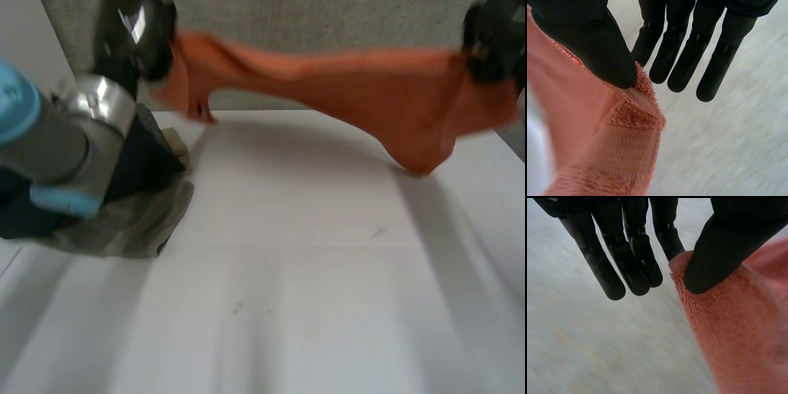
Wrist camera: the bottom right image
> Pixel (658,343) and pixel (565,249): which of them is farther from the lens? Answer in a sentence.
Out of pixel (658,343) and pixel (565,249), the one further from the camera is pixel (565,249).
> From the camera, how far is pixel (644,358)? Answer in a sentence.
In this image, the depth of pixel (644,358) is roughly 50.4 centimeters.
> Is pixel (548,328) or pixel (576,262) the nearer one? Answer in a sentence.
The nearer to the camera, of pixel (548,328) and pixel (576,262), is pixel (548,328).
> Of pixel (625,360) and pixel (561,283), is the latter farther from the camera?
yes
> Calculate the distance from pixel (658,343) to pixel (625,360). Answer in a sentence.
Pixel (625,360) lies at a distance from pixel (658,343) of about 11.5 centimeters.
